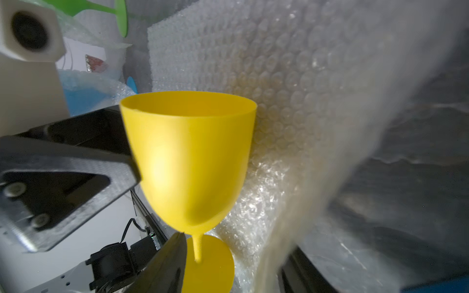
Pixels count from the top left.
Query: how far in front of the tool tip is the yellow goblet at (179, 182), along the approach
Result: 0.009 meters along the approach axis.
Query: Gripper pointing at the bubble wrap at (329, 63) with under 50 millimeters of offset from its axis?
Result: no
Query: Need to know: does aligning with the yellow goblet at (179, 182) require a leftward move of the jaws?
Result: yes
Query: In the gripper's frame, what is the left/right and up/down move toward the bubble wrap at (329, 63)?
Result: Shift 0.049 meters to the right and 0.086 meters up.
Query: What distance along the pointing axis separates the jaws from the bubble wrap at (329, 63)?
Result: 0.028 meters from the fingertips.
